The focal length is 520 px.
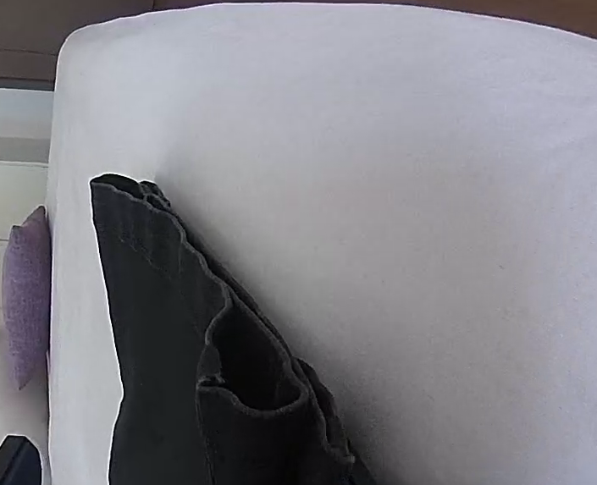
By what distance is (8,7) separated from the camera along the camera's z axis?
2555mm

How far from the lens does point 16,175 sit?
235.8cm

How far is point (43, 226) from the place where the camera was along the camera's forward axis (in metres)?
1.13

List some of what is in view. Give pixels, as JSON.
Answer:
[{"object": "pants", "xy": [215, 443]}]

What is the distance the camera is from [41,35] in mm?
2694

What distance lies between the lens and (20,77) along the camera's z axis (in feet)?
8.91

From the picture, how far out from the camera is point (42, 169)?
7.936 ft

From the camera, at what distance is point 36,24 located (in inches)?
104.71
